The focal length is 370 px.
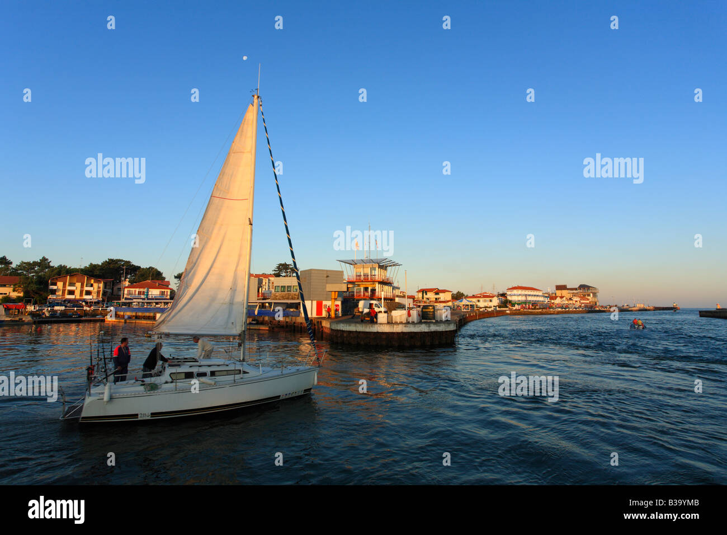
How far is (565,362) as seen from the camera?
33.1m

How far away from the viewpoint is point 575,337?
56.2 meters

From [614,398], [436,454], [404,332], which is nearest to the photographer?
[436,454]

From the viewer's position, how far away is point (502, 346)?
46031 millimetres

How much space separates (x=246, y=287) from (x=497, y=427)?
13.0 metres

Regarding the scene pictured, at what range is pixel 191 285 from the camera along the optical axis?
684 inches

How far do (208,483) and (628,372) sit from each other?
29.9m

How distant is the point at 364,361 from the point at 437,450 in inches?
769

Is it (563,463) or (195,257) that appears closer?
(563,463)

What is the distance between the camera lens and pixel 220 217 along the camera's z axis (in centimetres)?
1762

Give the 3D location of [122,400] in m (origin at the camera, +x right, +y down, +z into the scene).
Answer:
(-9.57, 5.29, 14.70)

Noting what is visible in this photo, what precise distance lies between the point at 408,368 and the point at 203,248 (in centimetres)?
1846

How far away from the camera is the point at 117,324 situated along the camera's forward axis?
68.6m

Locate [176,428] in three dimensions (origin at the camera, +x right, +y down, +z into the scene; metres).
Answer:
(-7.68, 6.60, 15.23)

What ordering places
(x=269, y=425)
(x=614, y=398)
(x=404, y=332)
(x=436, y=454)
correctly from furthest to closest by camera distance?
1. (x=404, y=332)
2. (x=614, y=398)
3. (x=269, y=425)
4. (x=436, y=454)

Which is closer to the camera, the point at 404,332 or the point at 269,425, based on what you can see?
the point at 269,425

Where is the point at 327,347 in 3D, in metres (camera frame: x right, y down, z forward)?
(-4.06, 9.11, 42.38)

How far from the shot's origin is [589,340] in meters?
51.1

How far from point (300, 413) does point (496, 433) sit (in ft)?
28.4

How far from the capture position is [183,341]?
45.1 m

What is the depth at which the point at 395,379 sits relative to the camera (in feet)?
82.5

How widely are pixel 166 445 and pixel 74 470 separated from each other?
2.73 m
